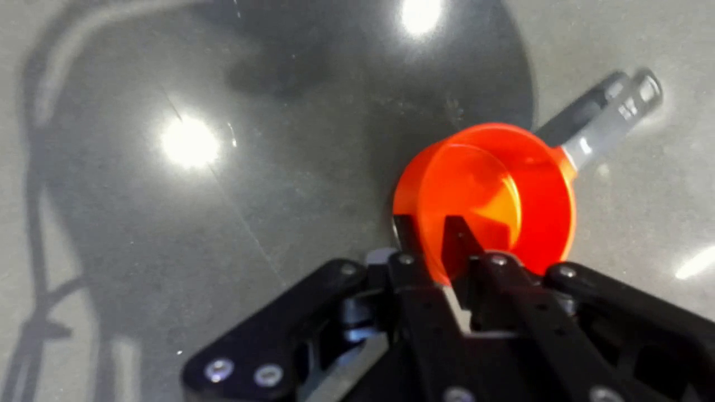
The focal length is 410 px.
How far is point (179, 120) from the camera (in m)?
0.197
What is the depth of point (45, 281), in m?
0.189
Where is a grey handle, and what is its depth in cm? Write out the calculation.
Location: (634, 94)
Edges: (567, 156), (654, 76)
Span in the image = sqrt((654 - 567)^2 + (156 - 76)^2) = 118 px
Actual span: about 6.7 cm
Depth = focal length * actual span / span in the image = 410 * 6.7 / 118 = 23.3 cm
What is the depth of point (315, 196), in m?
0.203
